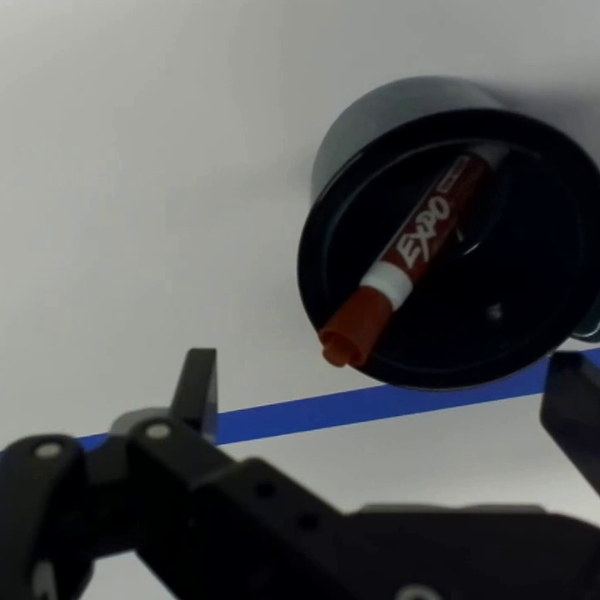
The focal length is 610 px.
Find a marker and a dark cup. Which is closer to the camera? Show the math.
Marker: pixel (352, 330), depth ≈ 19.9 cm
Dark cup: pixel (527, 288), depth ≈ 22.4 cm
Compare the depths: 19.9 < 22.4
Closer to the camera: marker
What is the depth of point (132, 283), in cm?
32.3
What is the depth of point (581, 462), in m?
0.141
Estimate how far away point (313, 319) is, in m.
0.217
